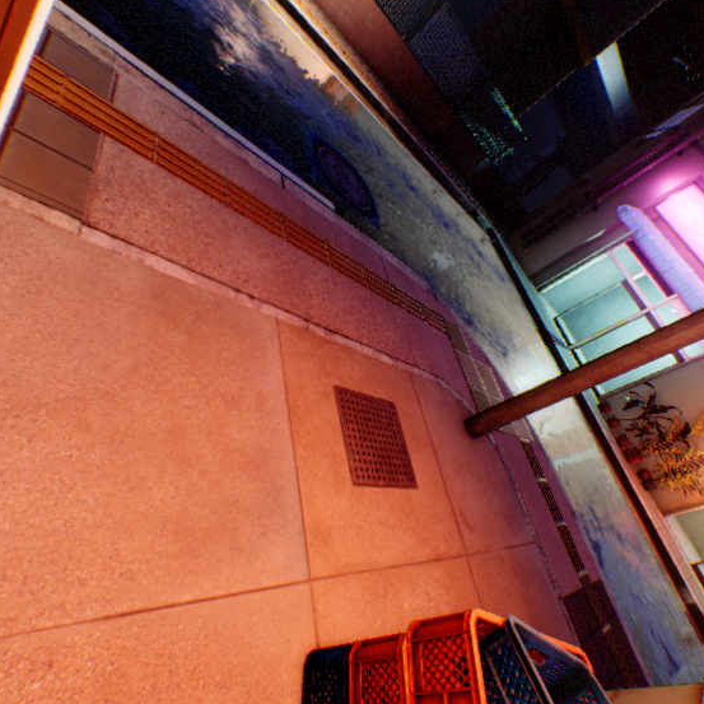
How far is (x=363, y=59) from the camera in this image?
409 inches

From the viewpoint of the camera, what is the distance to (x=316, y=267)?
3311 millimetres

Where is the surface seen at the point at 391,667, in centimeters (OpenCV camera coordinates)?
(14, 108, 139)

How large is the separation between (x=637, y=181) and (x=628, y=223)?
1873 mm

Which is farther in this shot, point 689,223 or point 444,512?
point 689,223

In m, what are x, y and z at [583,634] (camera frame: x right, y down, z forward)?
(2.08, 2.54, 3.63)

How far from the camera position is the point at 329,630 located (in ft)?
5.90

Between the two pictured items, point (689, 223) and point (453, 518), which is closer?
point (453, 518)

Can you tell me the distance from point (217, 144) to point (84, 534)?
2.81 meters

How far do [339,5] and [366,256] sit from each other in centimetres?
871

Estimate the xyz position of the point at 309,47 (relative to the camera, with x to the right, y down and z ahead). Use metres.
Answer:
(-0.81, -5.92, 7.89)

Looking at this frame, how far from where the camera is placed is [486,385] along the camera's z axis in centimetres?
505

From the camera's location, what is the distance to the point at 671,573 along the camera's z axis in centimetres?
842

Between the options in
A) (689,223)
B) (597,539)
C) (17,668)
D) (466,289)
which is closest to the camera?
(17,668)

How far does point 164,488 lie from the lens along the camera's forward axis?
1.59 meters

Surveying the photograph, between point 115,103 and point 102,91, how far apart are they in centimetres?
9

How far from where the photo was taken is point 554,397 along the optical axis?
11.4ft

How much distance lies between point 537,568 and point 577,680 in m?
2.20

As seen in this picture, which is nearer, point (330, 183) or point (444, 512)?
point (444, 512)

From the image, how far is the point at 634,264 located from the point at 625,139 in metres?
19.9

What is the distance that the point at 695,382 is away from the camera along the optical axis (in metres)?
10.5

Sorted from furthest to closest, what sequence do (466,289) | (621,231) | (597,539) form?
(621,231)
(466,289)
(597,539)

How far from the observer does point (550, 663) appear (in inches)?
62.2
